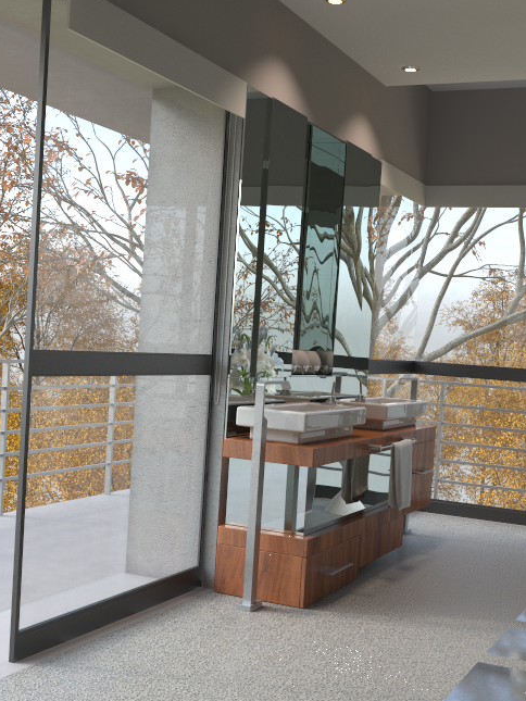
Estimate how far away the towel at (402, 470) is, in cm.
508.4
